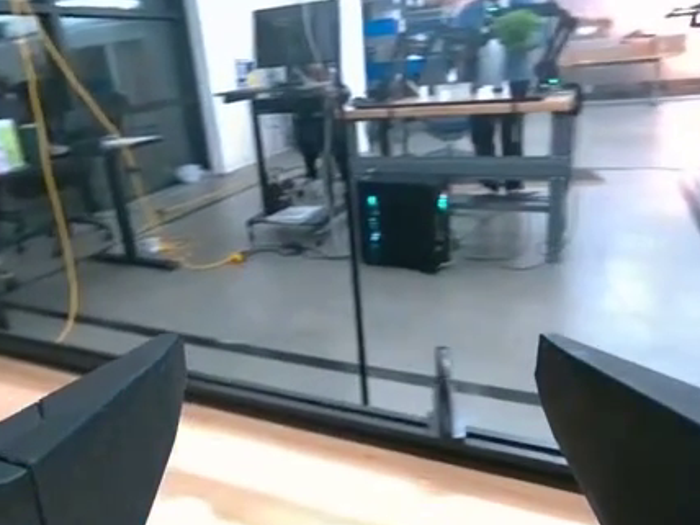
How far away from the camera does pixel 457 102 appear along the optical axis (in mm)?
2540

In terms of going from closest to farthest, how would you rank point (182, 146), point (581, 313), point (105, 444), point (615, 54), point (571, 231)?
point (105, 444) < point (581, 313) < point (571, 231) < point (615, 54) < point (182, 146)

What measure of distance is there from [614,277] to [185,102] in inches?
142.37

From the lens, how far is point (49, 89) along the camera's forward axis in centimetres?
340.0

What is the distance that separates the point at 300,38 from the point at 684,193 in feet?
8.605

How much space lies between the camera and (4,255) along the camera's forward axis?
3.348 meters

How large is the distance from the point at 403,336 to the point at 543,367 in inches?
84.17

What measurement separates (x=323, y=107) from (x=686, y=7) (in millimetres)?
2755

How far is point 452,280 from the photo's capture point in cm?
268.7

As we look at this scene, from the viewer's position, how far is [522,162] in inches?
111.93

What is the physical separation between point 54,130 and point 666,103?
4.295 meters

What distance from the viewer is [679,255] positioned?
269.7 cm

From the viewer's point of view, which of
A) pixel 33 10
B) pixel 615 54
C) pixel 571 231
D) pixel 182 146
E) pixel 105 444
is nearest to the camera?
pixel 105 444

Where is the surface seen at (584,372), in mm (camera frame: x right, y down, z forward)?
(40, 19, 93)

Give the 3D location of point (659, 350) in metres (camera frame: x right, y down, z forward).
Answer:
(1.111, 0.318, 1.968)

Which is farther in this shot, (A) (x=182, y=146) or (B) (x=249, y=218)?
(A) (x=182, y=146)

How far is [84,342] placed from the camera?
2413 mm

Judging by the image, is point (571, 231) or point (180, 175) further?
point (180, 175)

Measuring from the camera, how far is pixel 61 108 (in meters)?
3.188

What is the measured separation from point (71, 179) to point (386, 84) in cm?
230.6

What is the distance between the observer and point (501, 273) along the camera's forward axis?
269.1 centimetres

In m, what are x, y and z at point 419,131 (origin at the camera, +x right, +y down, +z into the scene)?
(0.414, -0.789, 3.235)

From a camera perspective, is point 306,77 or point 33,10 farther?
point 33,10
